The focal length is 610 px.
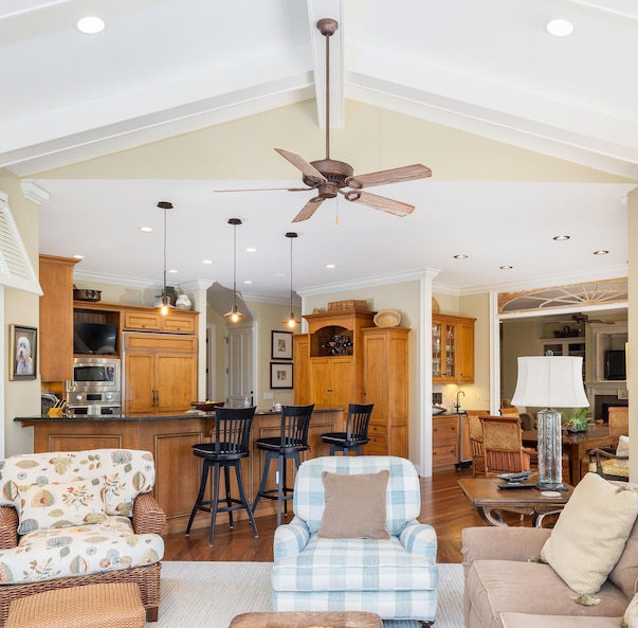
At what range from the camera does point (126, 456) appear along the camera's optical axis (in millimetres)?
3779

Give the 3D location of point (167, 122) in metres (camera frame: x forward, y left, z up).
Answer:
(4.02, 1.00, 1.27)

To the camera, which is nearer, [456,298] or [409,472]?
[409,472]

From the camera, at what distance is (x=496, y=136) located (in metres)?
4.14

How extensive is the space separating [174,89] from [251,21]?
0.72m

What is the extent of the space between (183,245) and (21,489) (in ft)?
11.1

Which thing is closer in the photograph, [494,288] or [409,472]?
[409,472]

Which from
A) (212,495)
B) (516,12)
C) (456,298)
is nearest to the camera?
(516,12)

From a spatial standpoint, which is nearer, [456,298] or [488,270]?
[488,270]

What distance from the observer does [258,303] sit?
1034 centimetres

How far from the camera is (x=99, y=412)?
23.6 ft

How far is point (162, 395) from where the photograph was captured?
8.30 m

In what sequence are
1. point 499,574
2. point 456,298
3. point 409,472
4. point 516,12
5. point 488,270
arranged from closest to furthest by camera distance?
point 499,574 → point 516,12 → point 409,472 → point 488,270 → point 456,298

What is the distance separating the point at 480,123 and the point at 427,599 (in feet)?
9.68

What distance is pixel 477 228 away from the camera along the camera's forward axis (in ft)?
18.4

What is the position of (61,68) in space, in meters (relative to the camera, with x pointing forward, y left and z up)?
(3.49, 1.48, 1.41)

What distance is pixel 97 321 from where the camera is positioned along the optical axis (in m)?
8.18

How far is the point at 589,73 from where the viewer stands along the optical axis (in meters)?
3.43

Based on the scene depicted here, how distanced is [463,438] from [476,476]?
1.69 meters

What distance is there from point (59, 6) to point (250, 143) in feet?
5.21

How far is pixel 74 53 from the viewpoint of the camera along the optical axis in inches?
132

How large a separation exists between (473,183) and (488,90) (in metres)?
0.69

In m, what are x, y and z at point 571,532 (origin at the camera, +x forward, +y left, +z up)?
(2.56, -1.08, -0.93)
